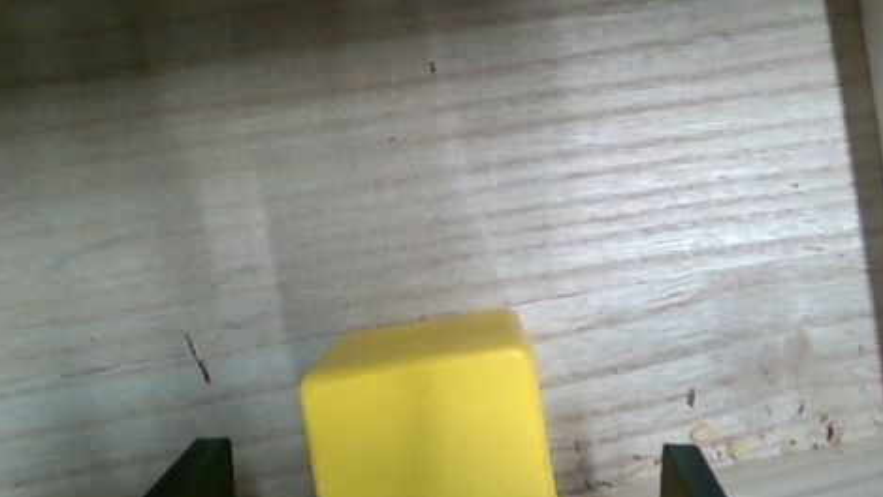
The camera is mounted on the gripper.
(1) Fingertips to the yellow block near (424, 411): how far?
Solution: 20mm
